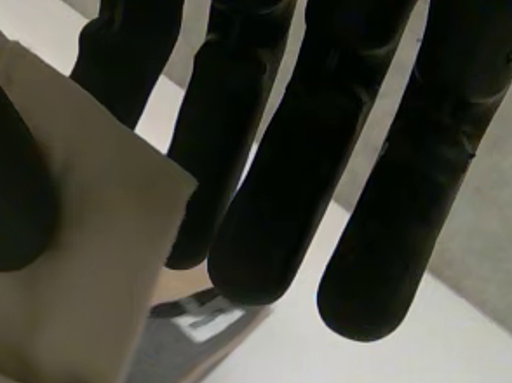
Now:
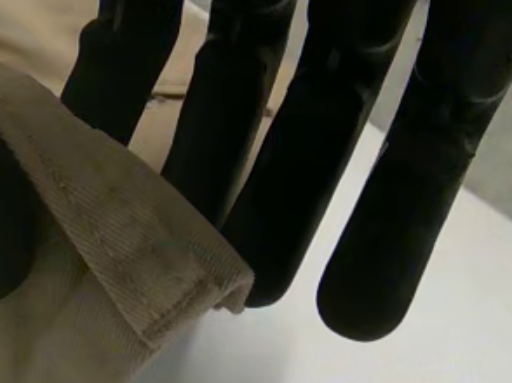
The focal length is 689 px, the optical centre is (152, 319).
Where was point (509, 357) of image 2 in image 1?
out of view
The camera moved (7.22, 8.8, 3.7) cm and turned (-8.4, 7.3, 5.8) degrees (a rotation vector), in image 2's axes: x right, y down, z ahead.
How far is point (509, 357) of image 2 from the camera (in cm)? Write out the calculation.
In image 1: out of view, so can't triangulate
Depth ≈ 43.0 cm
